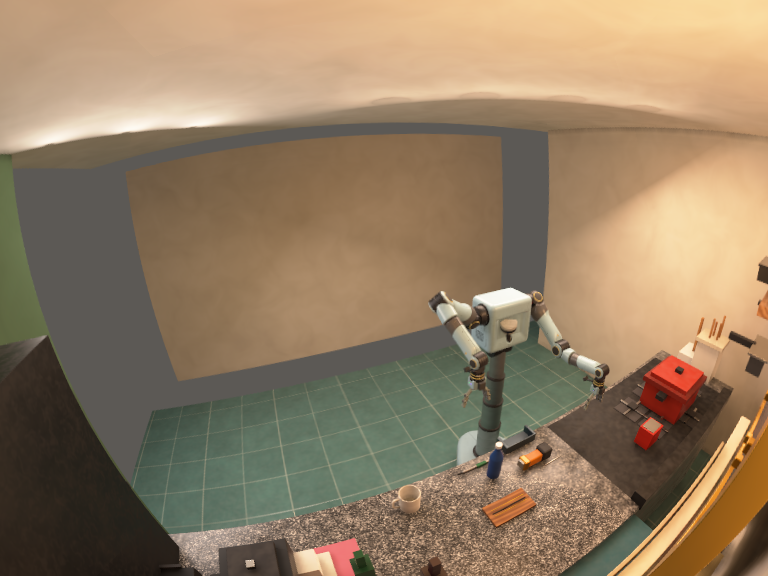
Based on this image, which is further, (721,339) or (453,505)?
(721,339)

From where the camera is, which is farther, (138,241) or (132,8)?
(138,241)

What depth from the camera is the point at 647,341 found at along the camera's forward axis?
8.477 feet

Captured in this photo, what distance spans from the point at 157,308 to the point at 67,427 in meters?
3.38

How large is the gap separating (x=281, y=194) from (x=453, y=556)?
12.033 ft

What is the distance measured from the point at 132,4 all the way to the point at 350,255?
3.80 metres

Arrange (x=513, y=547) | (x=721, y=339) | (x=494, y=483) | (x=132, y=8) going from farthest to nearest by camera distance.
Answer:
(x=721, y=339) > (x=494, y=483) > (x=513, y=547) > (x=132, y=8)

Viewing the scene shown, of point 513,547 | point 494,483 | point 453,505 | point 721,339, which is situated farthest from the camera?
point 721,339

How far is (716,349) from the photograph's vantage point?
5.012ft

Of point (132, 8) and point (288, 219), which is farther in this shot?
point (288, 219)

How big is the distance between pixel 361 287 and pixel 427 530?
11.067ft

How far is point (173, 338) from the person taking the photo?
3.66 m

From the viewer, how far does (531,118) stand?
2.54 metres

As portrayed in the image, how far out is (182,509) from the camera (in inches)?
79.67

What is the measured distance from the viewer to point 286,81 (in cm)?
123.9

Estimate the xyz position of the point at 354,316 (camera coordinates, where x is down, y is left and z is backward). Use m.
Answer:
(0.372, 0.385, -4.439)

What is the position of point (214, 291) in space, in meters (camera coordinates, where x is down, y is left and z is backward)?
(0.041, 2.005, -3.701)

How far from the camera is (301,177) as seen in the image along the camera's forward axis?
12.078ft

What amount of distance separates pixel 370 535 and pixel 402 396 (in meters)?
2.32

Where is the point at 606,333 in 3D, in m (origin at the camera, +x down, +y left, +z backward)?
(0.485, -2.373, -3.088)

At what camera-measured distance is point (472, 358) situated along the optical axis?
1374 millimetres

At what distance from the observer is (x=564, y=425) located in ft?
5.39

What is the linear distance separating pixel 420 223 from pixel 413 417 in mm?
2436
